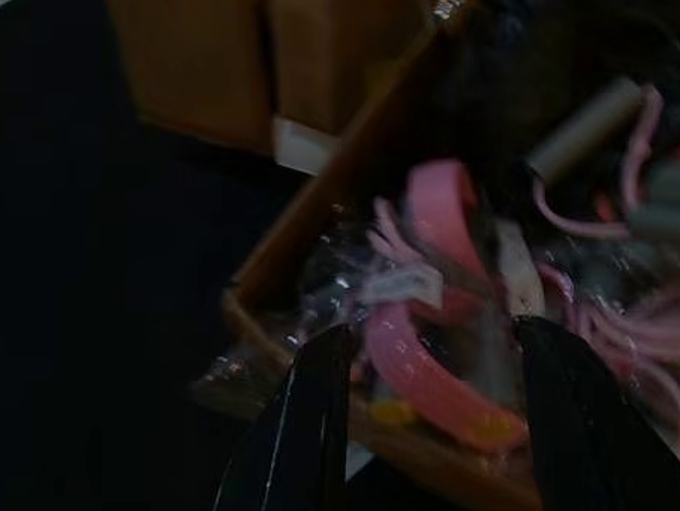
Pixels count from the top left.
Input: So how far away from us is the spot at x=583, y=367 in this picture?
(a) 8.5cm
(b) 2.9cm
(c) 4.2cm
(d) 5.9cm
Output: a
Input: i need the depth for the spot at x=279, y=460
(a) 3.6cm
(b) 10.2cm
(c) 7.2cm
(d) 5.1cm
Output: c
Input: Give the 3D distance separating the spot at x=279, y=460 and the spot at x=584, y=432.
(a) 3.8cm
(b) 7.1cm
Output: a
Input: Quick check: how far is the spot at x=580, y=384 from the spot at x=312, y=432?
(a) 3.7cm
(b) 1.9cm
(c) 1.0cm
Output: a
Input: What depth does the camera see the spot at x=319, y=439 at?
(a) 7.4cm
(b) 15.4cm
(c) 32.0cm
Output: a
